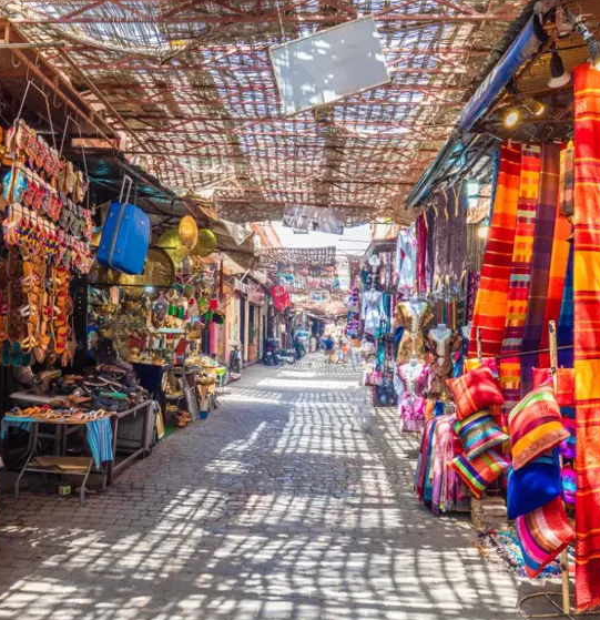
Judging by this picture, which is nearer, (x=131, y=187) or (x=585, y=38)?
(x=585, y=38)

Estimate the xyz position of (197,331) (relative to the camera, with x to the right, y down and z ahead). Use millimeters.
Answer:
(-2030, 417, 11726)

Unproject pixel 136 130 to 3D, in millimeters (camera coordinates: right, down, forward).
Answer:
(-2399, -2644, 8599)

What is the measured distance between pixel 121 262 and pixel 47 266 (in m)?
1.02

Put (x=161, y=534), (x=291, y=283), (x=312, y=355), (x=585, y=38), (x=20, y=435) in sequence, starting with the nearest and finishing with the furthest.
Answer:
(x=585, y=38) → (x=161, y=534) → (x=20, y=435) → (x=291, y=283) → (x=312, y=355)

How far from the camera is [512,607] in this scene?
3790mm

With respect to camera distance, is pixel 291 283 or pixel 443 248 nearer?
pixel 443 248

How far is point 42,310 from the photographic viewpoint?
573cm

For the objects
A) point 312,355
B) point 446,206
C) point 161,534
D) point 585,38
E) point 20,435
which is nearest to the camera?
point 585,38

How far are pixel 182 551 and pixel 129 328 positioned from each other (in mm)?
5789

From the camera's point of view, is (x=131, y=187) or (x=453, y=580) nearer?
(x=453, y=580)

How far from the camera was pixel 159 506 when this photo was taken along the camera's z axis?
19.0 feet

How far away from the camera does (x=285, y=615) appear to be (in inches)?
143

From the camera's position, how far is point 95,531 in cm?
503

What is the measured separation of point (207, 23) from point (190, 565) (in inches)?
197

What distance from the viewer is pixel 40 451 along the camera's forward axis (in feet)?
24.6

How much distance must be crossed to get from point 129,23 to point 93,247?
247 centimetres

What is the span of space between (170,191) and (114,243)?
64.4 inches

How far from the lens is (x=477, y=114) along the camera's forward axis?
3.99 meters

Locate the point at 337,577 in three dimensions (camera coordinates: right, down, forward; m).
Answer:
(0.26, 1.88, 4.19)

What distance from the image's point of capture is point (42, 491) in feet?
20.2

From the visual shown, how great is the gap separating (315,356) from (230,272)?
26894 mm

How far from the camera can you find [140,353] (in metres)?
9.86
